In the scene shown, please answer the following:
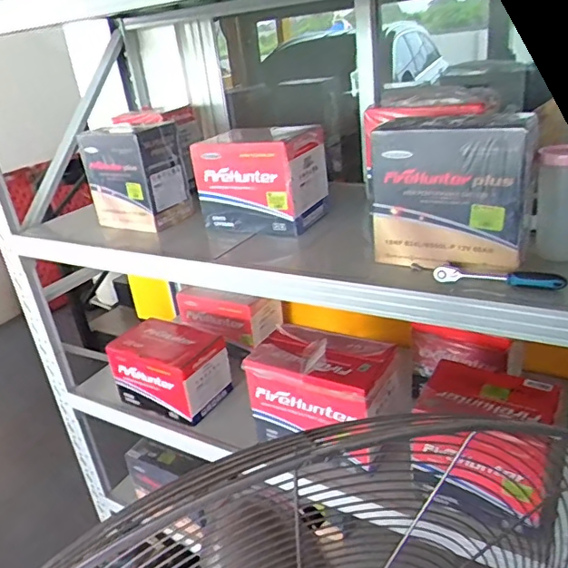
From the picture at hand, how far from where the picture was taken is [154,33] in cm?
156.5

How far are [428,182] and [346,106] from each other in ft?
3.193

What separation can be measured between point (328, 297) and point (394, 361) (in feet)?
1.096

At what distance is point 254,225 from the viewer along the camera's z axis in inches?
45.33

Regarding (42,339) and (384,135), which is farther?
(42,339)

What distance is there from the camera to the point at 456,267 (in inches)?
33.96

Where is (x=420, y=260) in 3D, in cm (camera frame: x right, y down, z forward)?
(23.7, -4.0, 90.8)

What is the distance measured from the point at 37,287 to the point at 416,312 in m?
1.061

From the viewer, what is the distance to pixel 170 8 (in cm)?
146.0

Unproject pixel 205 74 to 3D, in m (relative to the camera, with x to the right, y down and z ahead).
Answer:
(-0.231, -0.616, 1.539)

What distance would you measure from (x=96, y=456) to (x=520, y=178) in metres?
1.472

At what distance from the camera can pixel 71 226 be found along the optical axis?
138.7 centimetres

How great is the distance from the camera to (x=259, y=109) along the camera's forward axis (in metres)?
1.637

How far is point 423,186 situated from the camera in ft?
2.757

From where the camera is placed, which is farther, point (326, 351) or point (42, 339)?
point (42, 339)

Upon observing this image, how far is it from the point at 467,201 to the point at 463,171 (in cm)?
4.8

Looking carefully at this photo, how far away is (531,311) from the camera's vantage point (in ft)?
2.487

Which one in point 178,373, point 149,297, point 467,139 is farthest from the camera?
point 149,297

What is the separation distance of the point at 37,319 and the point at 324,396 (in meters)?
0.868

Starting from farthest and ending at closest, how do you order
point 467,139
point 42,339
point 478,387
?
point 42,339 > point 478,387 > point 467,139

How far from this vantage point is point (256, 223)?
1147 mm

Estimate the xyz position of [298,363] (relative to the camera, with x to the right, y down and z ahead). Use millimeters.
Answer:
(33, 176, 1159)

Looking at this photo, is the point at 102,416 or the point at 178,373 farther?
the point at 102,416
